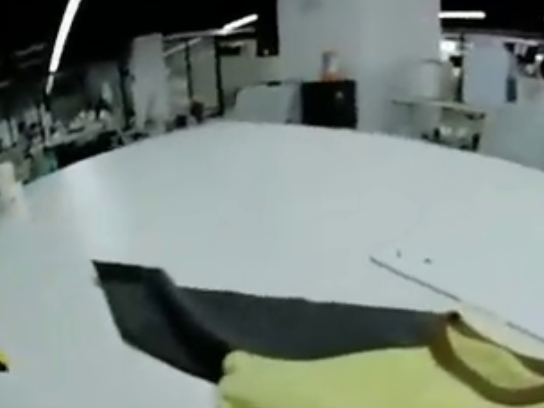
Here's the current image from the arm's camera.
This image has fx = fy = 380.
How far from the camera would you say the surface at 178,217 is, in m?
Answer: About 0.635 meters.
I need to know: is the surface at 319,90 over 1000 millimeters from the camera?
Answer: yes
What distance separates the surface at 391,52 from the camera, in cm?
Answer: 267.3 centimeters from the camera.
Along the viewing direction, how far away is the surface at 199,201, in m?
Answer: 0.700 meters from the camera.
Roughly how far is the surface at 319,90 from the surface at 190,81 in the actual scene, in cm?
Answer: About 332.3 centimeters.
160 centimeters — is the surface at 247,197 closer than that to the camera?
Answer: yes
